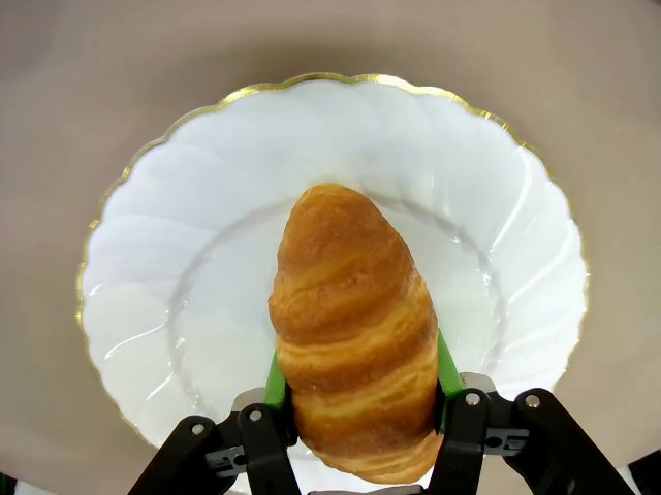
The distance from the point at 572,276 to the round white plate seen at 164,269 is 0.163 m.
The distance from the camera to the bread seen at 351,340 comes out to 0.107 m.
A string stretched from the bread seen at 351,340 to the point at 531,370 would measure 0.111 m.
